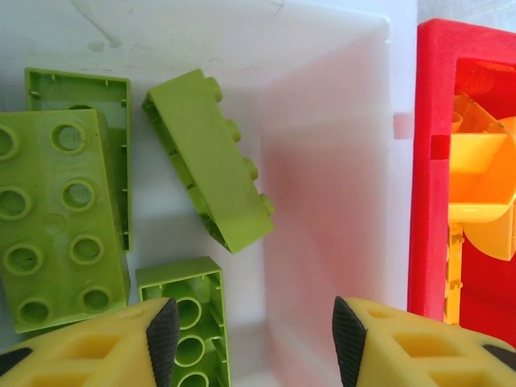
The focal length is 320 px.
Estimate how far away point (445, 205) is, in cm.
9.0
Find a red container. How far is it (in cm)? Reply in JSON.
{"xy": [463, 58], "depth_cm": 8.6}
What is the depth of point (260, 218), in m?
0.117
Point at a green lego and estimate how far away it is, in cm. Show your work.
Pixel: (197, 139)
Opposite edges: (172, 79), (256, 240)
Size in the image = sqrt((256 - 172)**2 + (240 - 79)**2) = 182 px
Actual size ~ 6.2 cm
Distance from the camera = focal length * actual size / size in the image = 320 * 6.2 / 182 = 10.9 cm
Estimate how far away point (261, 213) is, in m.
0.117
